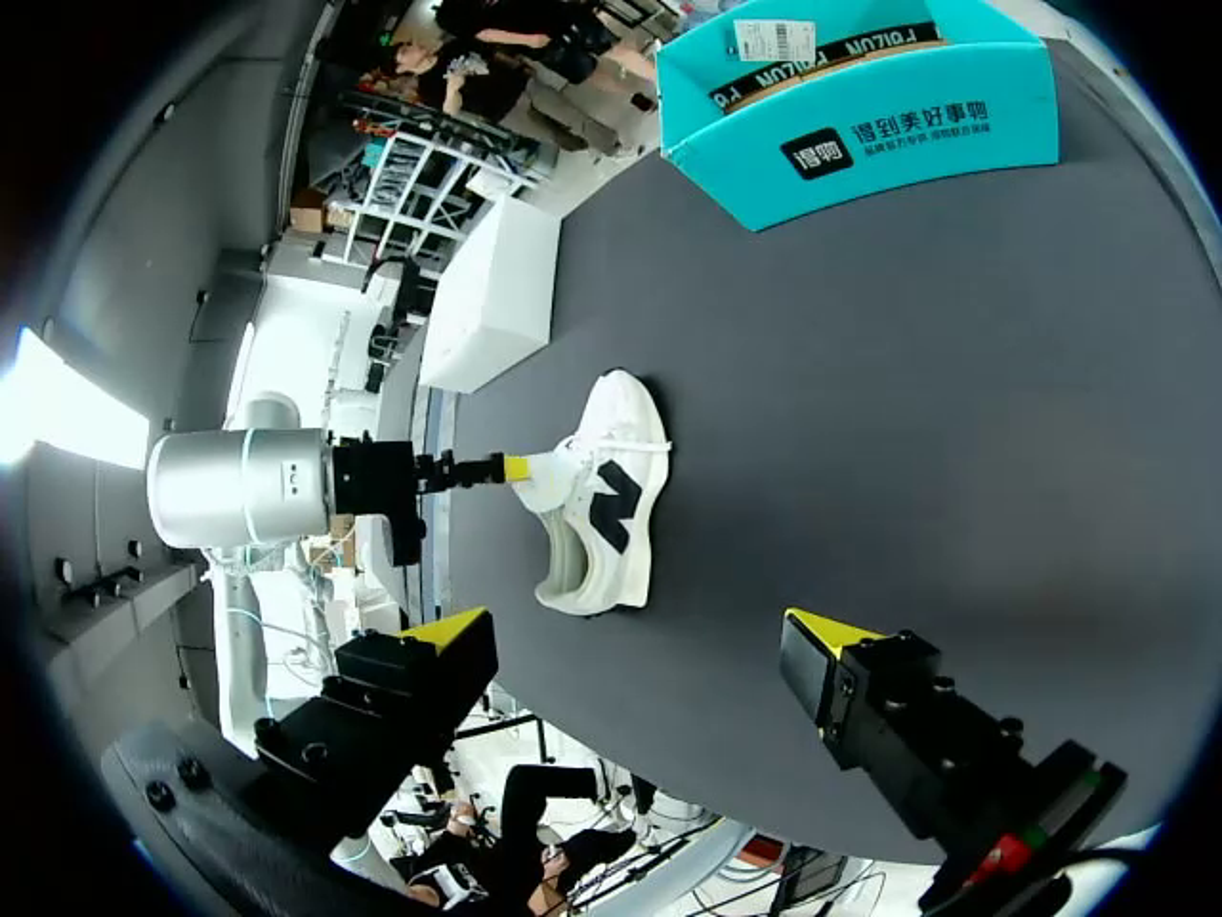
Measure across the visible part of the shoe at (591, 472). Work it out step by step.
True size ≈ 27.5 cm
Edges: (569, 611), (608, 374)
Size in the image = √((608 - 569)² + (611 - 374)²) = 240 px
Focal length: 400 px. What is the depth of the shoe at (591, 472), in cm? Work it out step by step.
Depth = focal length · true size / size in the image = 400 · 27.5 / 240 = 45.8 cm
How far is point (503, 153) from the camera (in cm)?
237.6
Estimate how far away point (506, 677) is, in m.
0.716
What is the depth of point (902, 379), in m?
0.282
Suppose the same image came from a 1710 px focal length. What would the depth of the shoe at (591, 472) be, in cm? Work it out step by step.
Depth = focal length · true size / size in the image = 1710 · 27.5 / 240 = 195.9 cm
